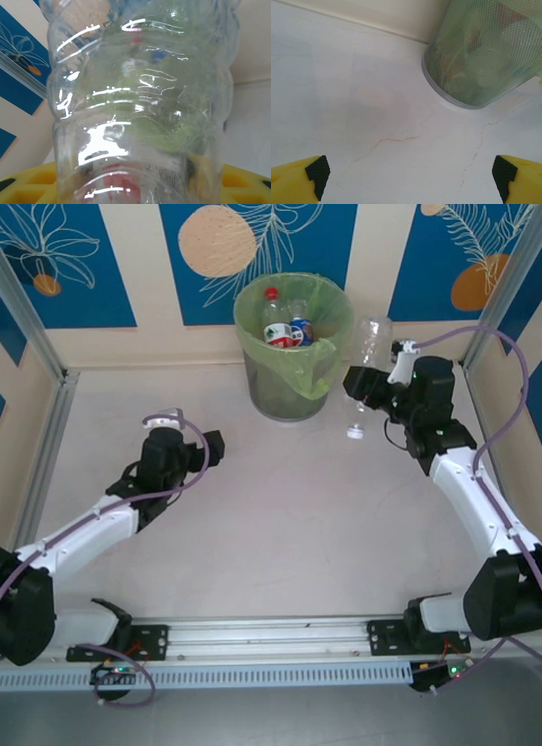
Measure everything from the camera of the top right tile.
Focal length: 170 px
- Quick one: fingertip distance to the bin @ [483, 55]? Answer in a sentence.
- The gap between the jaw tips and the bin @ [483, 55] is about 24.1 centimetres.
